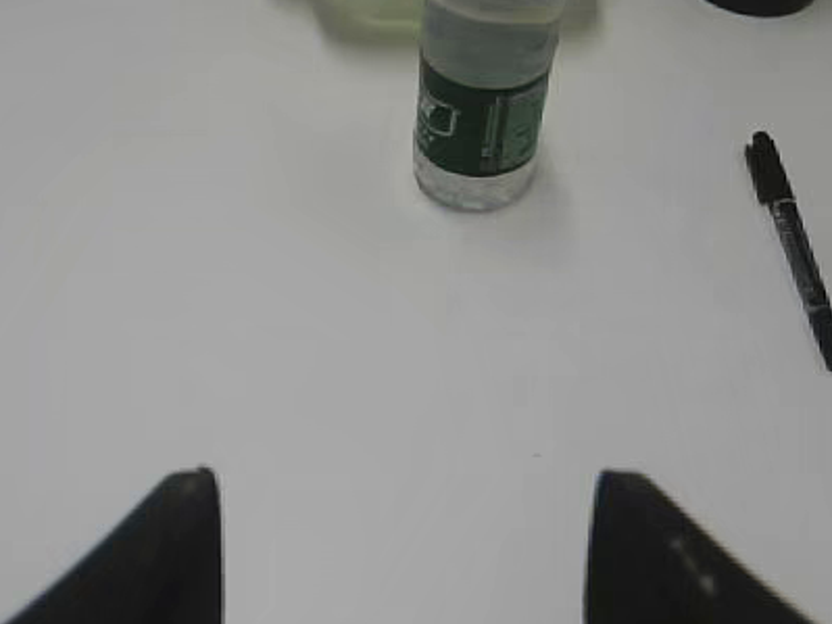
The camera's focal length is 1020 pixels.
1. In the wrist camera image, what side-to-side and up-down translation aligns the tool tip with the bottle at x=484, y=36?
0.038 m right, then 0.015 m up
2. Approach-axis distance from fingertips to the bottle at x=484, y=36, please.
0.324 m
